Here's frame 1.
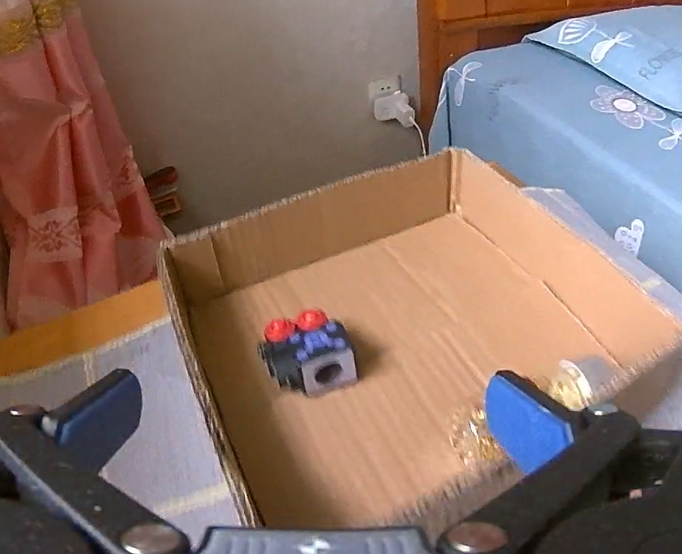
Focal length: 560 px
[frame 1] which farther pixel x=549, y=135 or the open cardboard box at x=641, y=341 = Pixel x=549, y=135.
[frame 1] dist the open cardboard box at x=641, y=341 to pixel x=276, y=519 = 22.0 centimetres.
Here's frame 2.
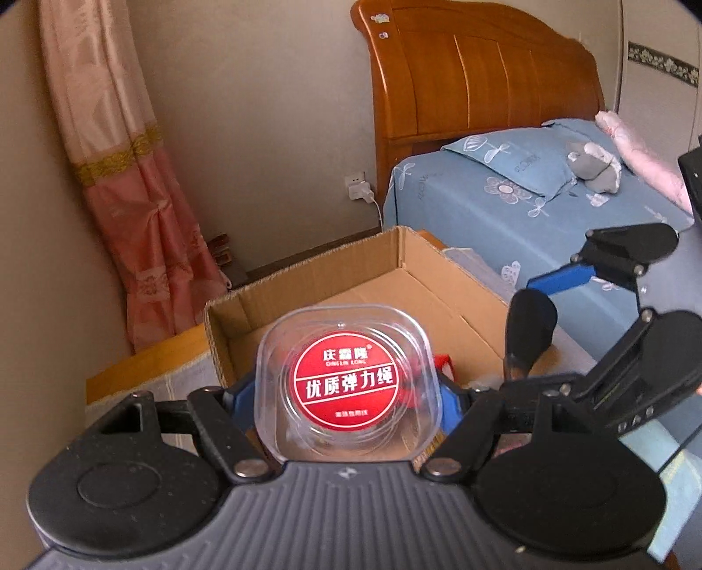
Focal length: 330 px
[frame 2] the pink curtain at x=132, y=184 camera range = 54.4 centimetres.
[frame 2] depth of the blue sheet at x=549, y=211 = 70.1 centimetres.
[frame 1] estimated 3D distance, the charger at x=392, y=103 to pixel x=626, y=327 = 99.3 centimetres.
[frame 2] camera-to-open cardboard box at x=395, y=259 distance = 39.0 centimetres.
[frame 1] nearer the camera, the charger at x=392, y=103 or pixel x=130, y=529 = Pixel x=130, y=529.
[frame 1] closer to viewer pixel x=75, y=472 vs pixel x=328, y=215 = Pixel x=75, y=472.
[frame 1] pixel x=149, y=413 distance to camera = 32.8 centimetres.
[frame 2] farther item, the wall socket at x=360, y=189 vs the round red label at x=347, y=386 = The wall socket.
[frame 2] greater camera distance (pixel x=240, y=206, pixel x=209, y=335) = Pixel x=240, y=206.
